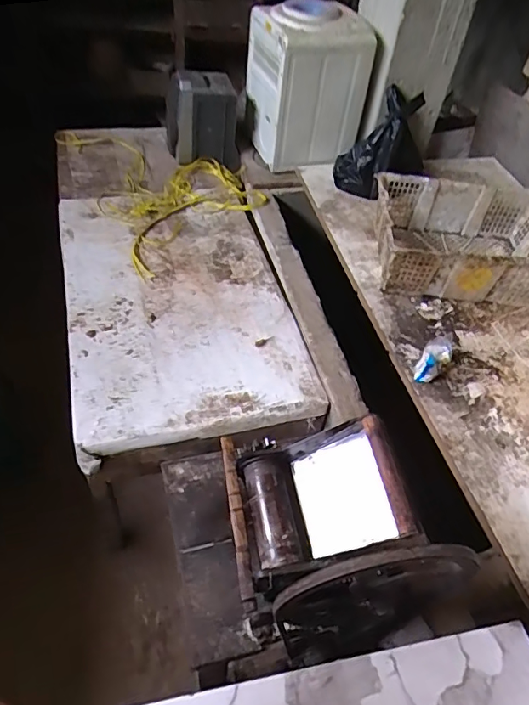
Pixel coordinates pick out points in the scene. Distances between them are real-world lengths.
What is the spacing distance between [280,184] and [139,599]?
1340 millimetres

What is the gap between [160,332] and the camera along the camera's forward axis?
1.22m

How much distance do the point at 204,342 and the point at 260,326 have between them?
15.2 cm

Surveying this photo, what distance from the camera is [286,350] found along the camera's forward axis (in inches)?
48.42

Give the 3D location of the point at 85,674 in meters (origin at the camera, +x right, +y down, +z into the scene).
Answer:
(-0.444, 0.800, 1.261)

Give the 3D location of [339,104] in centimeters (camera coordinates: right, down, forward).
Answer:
(23.1, -76.3, 156.0)

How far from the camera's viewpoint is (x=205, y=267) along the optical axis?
1.41 metres

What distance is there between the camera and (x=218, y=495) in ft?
3.06

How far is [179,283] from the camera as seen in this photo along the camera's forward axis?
1362 millimetres

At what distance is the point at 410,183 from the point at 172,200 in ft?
2.37

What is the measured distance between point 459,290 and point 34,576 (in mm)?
1375

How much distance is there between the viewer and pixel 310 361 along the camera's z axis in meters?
1.22

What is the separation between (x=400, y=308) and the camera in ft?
4.29

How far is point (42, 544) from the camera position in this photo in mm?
1415

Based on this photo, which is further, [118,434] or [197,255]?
[197,255]

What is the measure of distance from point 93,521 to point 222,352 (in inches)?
26.09

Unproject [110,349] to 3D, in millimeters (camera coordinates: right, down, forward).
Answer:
(-358, -7, 1180)

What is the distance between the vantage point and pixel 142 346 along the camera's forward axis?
1193mm

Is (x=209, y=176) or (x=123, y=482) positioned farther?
(x=209, y=176)

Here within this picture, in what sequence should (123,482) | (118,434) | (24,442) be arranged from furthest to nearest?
(123,482), (24,442), (118,434)

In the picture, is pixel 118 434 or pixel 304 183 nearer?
pixel 118 434

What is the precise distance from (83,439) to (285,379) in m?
0.44

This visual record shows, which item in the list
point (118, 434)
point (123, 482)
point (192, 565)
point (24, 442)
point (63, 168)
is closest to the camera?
point (192, 565)
